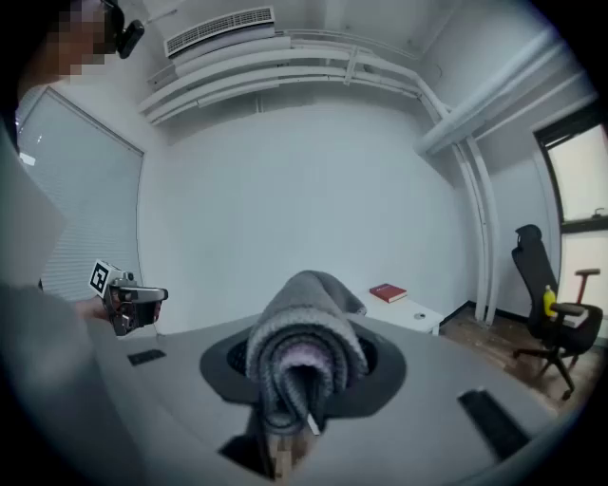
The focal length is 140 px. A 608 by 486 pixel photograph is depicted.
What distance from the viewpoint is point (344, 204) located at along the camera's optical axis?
1123 mm

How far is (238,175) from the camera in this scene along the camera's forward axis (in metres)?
1.089

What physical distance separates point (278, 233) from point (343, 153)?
0.910 metres

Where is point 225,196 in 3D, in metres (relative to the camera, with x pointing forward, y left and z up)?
(1.076, 0.663, 0.376)

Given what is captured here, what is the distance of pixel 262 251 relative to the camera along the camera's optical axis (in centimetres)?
106.9

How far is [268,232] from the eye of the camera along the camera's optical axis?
3.541 ft

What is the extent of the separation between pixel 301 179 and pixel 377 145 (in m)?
0.852

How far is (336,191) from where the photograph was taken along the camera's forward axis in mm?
1123

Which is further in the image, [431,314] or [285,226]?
[285,226]

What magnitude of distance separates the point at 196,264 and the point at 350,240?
1298 mm

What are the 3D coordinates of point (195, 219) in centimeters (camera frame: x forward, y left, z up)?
(105.0, 94.5, 18.4)

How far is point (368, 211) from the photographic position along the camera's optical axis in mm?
1129

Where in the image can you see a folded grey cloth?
[307,335]

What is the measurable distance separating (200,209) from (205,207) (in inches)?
1.96

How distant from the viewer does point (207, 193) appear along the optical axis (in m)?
1.066

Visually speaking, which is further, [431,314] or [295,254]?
[295,254]

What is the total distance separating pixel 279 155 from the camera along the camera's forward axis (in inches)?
43.63
